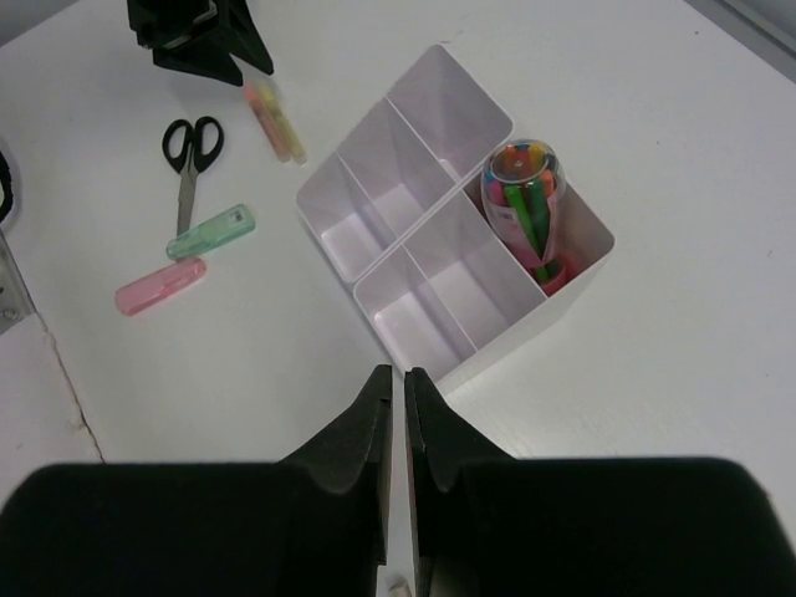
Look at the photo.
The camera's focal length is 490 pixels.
<question>If the pink highlighter near 156,286 were pushed sideways toward the image's middle, would it go right or left?
a) right
b) left</question>
<answer>a)</answer>
<question>Which of the gripper's sides, right or left, faces away from the pink highlighter near 156,286 from the wrist camera's view?
a) left
b) right</question>
<answer>b)</answer>
